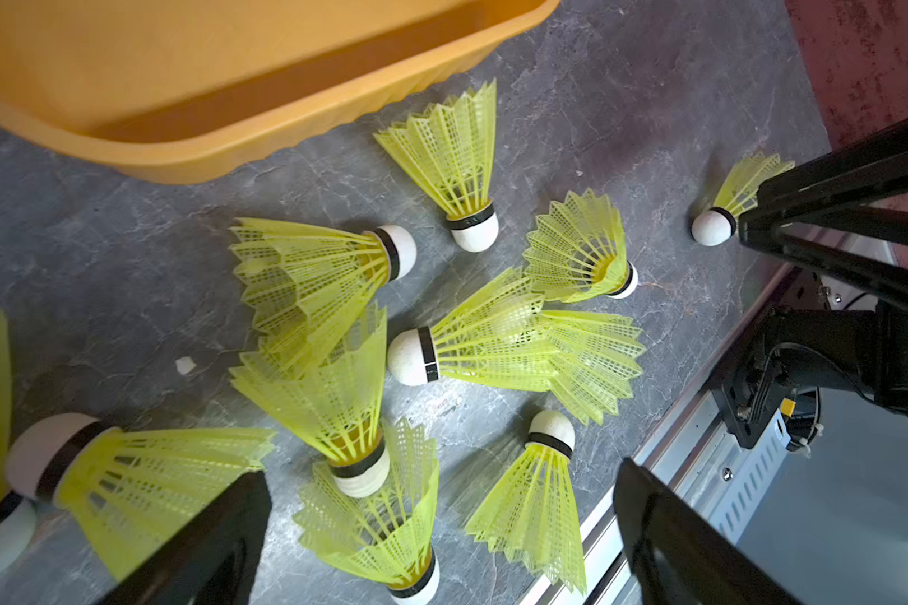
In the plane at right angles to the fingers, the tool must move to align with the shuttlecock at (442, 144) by 0 mm left and 59 mm up.
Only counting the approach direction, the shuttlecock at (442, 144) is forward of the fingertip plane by 119 mm.
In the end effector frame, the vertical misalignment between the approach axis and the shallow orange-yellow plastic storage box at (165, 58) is 92 mm up.
